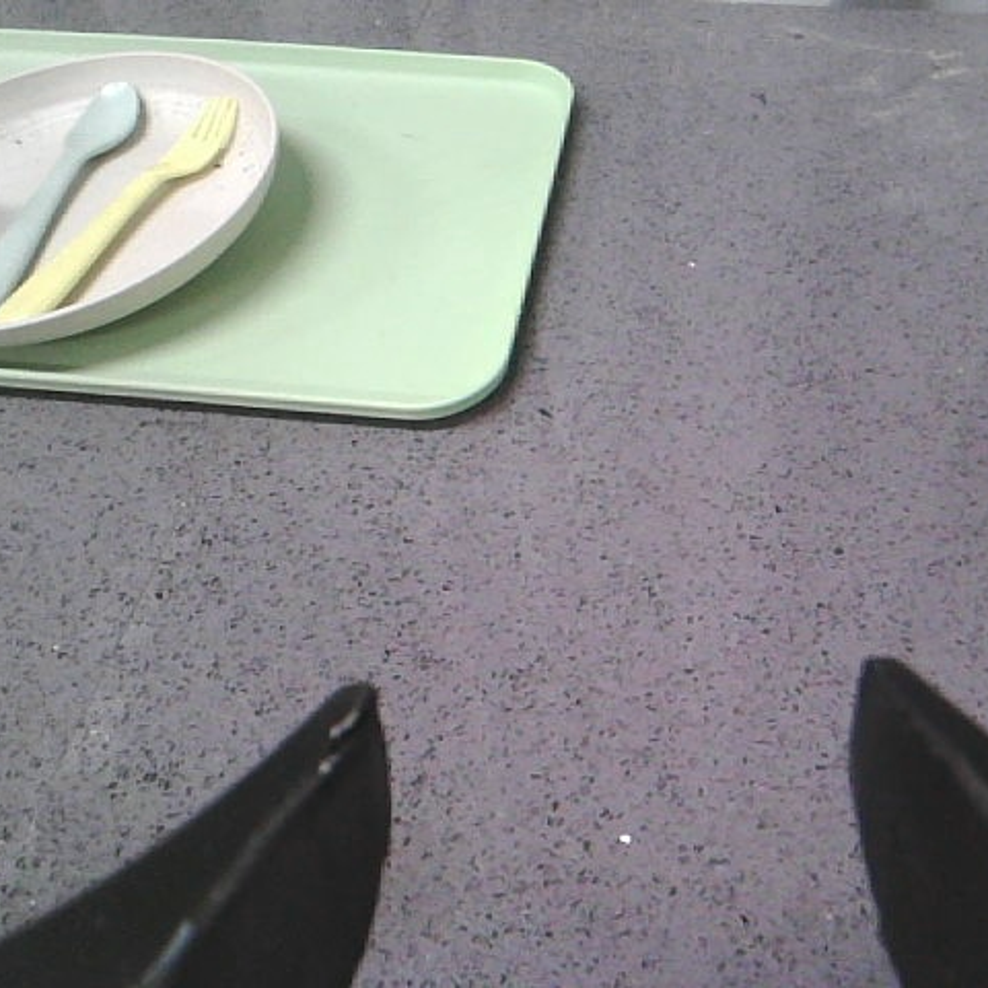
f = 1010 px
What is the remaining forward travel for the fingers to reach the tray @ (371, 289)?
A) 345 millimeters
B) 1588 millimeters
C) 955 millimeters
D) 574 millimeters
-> A)
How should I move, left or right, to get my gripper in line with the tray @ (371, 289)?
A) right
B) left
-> B)
